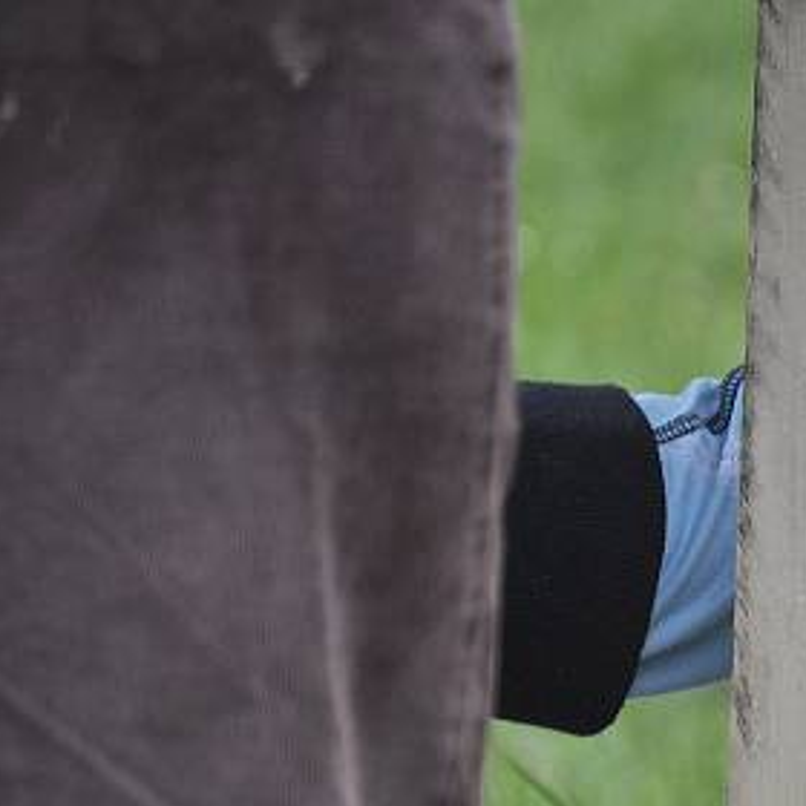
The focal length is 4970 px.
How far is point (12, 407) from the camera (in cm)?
109.4
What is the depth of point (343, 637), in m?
1.118
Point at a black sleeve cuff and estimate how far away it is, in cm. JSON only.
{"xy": [577, 557], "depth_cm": 164.5}
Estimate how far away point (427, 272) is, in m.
1.118
